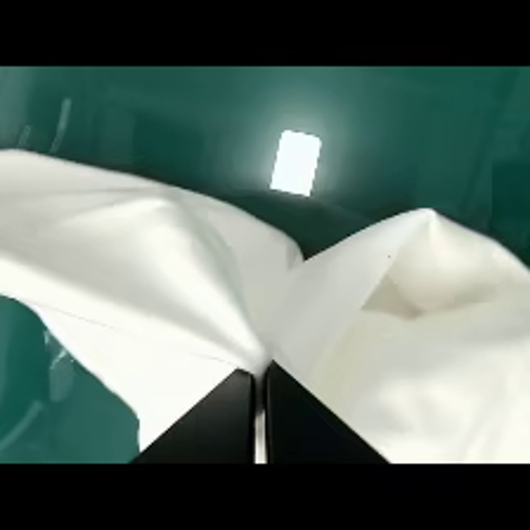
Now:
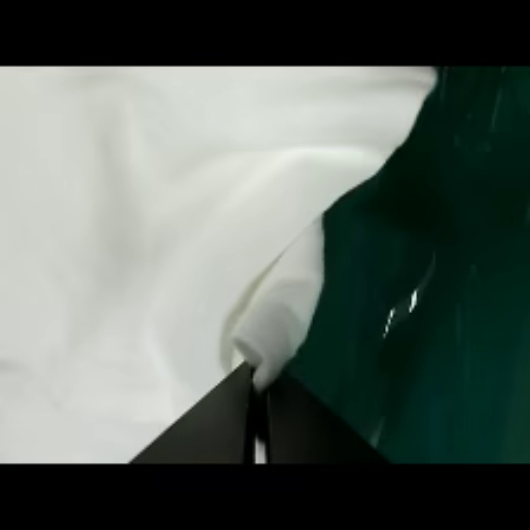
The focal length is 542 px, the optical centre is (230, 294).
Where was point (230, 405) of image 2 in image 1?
on the gripper
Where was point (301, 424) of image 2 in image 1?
on the gripper
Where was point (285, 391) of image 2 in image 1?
on the gripper
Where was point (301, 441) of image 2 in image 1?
on the gripper
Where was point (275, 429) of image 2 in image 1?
on the gripper
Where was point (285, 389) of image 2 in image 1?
on the gripper
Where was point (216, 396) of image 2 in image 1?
on the gripper
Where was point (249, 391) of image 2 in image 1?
on the gripper
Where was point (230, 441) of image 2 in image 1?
on the gripper
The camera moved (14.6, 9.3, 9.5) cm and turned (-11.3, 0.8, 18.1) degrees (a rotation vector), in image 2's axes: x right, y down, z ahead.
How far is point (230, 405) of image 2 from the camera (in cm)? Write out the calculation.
Match in image 1: it moves with the camera, so can't triangulate
Depth ~ 12.9 cm
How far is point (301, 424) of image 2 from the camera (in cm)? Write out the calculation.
Match in image 1: it moves with the camera, so can't triangulate
Depth ~ 12.1 cm
